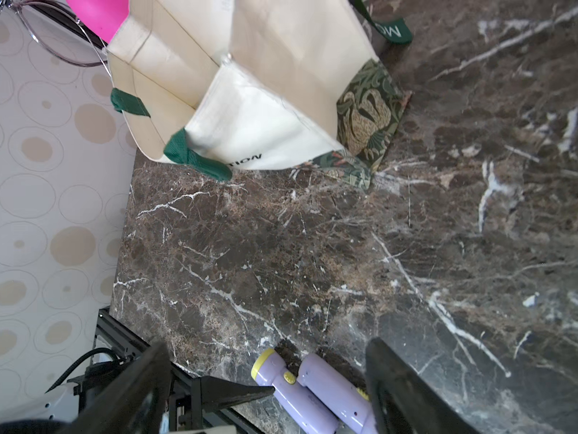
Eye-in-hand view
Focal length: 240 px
Which has the lower depth value, the surface at column 394, row 169 or the surface at column 304, row 90?
Answer: surface at column 304, row 90
does the surface at column 349, row 34 sit closer to the lens than the surface at column 457, row 95 does
Answer: yep
Along the viewing direction, how far away is the surface at column 215, row 241, in centimetres?
Answer: 47.3
Give me the depth of the surface at column 277, row 77. I need it in centimetres.
Answer: 19.6
Depth to the surface at column 104, row 330, please. I need it in centimetres.
Answer: 65.6
Measure the straight-line distance from the surface at column 394, row 169 to the surface at column 277, row 77. I need it in centimetres.
Answer: 19.7
